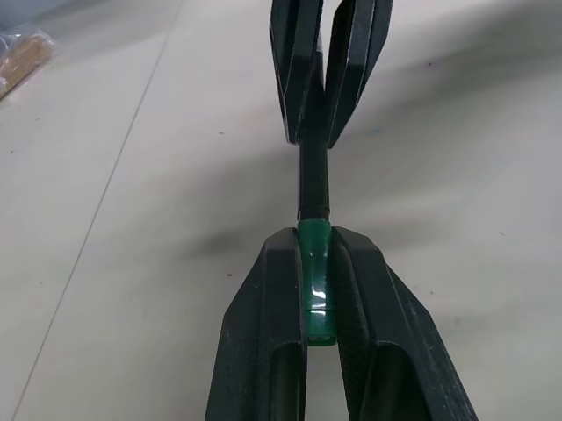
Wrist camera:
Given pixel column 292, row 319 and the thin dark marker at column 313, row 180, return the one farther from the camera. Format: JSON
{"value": "thin dark marker at column 313, row 180"}
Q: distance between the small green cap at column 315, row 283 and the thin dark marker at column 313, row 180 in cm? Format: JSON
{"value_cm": 3.2}
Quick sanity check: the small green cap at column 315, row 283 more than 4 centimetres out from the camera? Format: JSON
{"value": true}
